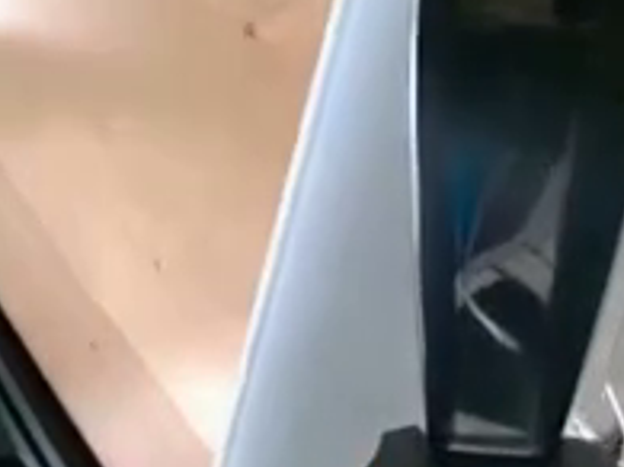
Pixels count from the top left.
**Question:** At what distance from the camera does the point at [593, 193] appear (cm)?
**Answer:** 8.1

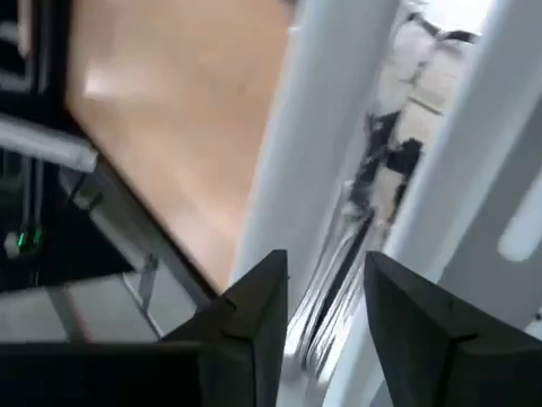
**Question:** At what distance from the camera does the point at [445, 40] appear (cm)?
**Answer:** 13.3

